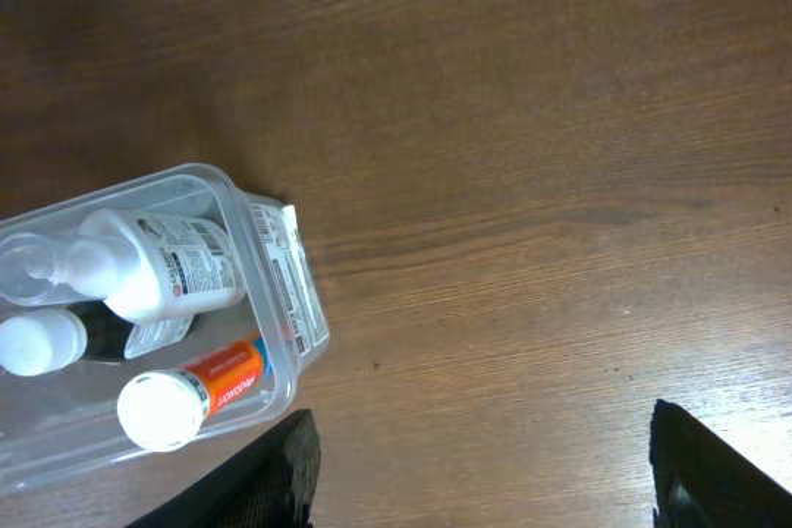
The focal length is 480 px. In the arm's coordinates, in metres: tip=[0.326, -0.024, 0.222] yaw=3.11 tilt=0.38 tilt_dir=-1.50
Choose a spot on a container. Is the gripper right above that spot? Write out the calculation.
Container: at (63, 439)
Going straight down, the gripper lands at: (480, 295)
Gap right in the picture: about -0.310 m
Gap up in the picture: about -0.110 m
Picture right, in the arm's axes = (cos(yaw), sin(yaw)) = (cos(3.11), sin(3.11)) = (-1.000, 0.032)
Picture up, in the arm's axes = (-sin(yaw), cos(yaw)) = (-0.032, -1.000)
Move = gap right * picture right + gap up * picture up = -0.310 * (-1.000, 0.032) + (-0.110) * (-0.032, -1.000) = (0.314, 0.100) m
New position = tip + move = (0.326, -0.024) + (0.314, 0.100) = (0.640, 0.076) m
Length of the move = sqrt(0.314^2 + 0.100^2) = 0.330 m
Lined up (within 0.02 m)? 0.330 >= 0.02, so no
